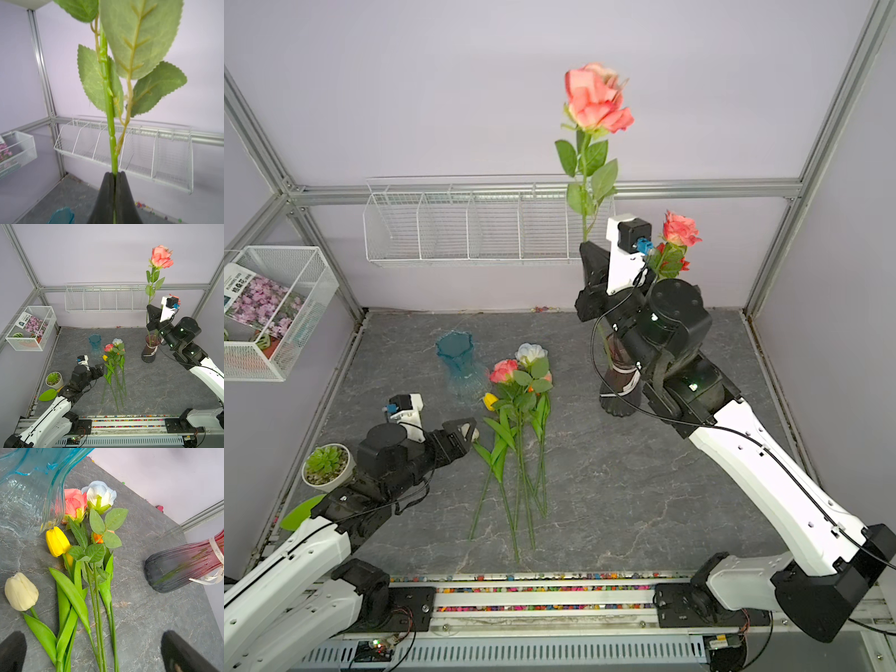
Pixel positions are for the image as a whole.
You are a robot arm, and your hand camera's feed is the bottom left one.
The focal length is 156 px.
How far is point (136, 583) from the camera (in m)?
0.391
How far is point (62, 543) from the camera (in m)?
0.247
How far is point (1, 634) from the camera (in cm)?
18.9
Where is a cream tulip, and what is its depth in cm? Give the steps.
Position in the image: (21, 591)
Edges: (11, 576), (30, 607)
Apparent size = sqrt((30 - 11)^2 + (607 - 576)^2) = 36 px
Physical size: about 4.4 cm
Distance from the camera = focal length * physical size / apparent size = 156 * 4.4 / 36 = 19.1 cm
